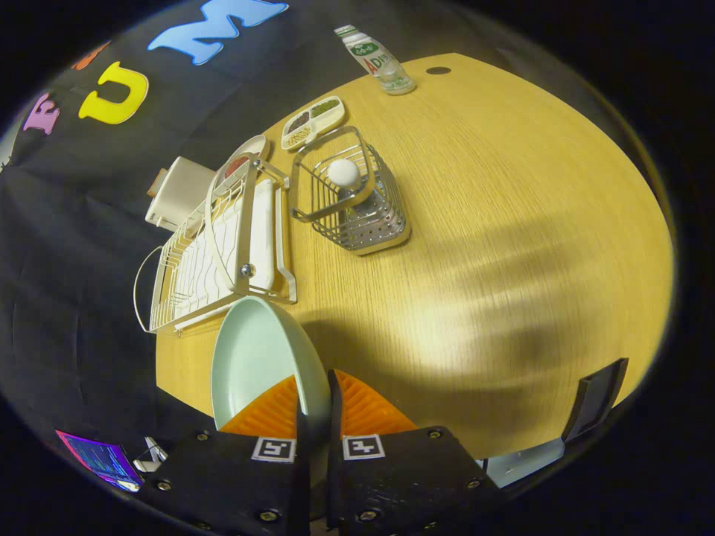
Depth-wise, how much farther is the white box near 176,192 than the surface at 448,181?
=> 0.219 m
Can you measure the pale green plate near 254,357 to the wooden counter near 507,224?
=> 0.273 m
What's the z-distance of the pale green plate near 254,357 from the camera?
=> 0.201 m
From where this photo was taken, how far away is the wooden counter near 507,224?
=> 0.187 m
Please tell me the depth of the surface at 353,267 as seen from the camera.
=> 0.262 m
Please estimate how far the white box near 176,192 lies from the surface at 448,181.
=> 0.592 m
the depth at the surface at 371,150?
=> 0.209 m
